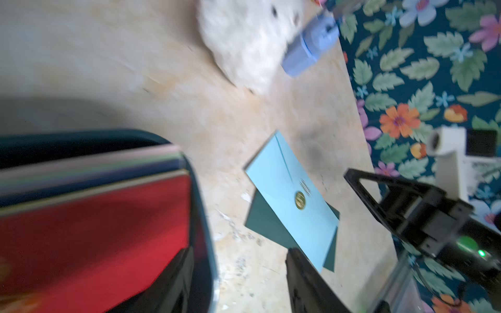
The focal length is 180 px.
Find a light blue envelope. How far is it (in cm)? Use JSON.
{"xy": [275, 172], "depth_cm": 29.5}
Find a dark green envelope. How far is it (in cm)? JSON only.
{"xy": [263, 222], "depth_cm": 26.1}
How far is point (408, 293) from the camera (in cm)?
48.0
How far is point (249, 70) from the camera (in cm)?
22.0
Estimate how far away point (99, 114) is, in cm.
17.8
